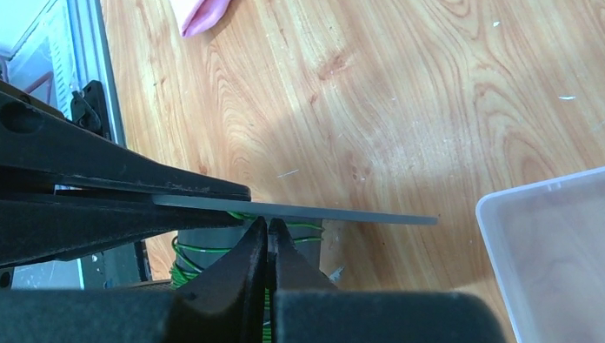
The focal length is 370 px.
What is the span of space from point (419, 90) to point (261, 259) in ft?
0.690

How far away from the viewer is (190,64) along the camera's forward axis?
1.329 feet

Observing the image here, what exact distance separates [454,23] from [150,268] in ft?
1.259

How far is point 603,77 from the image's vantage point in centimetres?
21.7

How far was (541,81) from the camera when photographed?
233 mm

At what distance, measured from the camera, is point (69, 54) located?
549mm

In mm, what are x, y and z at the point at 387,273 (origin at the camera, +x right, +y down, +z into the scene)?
(61, 74, 273)

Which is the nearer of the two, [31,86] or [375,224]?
[375,224]

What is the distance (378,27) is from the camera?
11.48 inches

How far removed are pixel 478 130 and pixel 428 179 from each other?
0.147 feet

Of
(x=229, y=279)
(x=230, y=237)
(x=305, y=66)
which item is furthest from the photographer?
(x=305, y=66)

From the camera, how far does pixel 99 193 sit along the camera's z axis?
0.363ft

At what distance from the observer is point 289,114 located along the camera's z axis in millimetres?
330

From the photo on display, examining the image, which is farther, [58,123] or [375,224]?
[375,224]

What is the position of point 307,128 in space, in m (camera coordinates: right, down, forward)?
(0.004, -0.036, 0.319)

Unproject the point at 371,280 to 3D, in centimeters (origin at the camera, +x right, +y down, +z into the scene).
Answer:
(5.1, 8.1, 27.9)

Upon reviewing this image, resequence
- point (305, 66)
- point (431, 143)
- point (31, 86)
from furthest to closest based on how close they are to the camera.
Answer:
point (31, 86)
point (305, 66)
point (431, 143)

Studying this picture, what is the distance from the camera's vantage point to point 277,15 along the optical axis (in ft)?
1.133

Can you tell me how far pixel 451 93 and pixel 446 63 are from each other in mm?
22

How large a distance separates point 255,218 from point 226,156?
229mm

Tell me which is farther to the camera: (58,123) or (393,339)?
(58,123)

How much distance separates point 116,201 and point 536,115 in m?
0.237

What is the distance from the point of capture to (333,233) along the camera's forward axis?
29.8 cm
